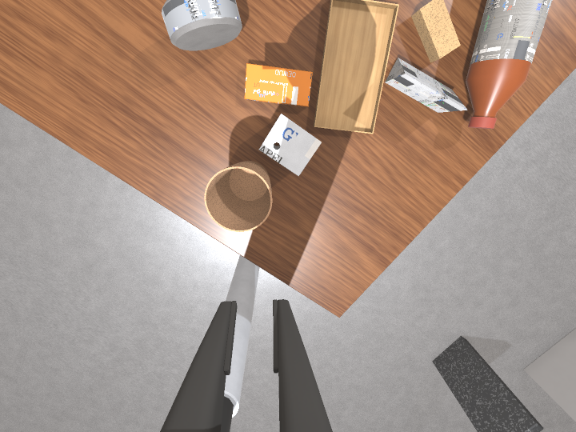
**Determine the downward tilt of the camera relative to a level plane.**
Roughly 72°.

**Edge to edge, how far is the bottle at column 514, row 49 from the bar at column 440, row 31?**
Roughly 1.9 cm.

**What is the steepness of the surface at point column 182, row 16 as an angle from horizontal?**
Roughly 18°.

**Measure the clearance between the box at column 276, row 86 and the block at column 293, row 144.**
Roughly 1.5 cm.

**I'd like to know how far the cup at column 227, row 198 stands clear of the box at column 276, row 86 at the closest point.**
Roughly 8.3 cm.

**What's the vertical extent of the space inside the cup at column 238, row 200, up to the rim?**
Roughly 10.8 cm.

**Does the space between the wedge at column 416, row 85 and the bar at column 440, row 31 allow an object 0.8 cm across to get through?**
Yes.

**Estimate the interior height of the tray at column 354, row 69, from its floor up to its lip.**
Roughly 1.1 cm.

